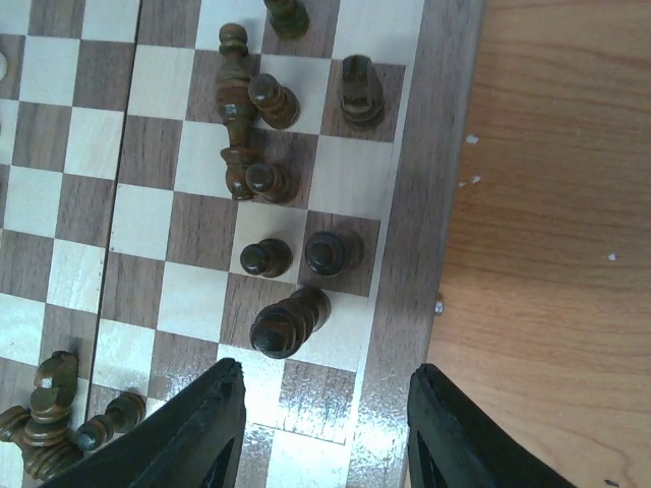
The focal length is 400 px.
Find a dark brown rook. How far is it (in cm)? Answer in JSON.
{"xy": [286, 324], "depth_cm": 11.4}
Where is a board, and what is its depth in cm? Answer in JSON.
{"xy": [125, 236], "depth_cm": 17.6}
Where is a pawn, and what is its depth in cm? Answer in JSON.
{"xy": [268, 258], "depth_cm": 14.0}
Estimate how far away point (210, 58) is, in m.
0.168
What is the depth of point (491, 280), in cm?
17.3
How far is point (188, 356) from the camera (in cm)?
17.1
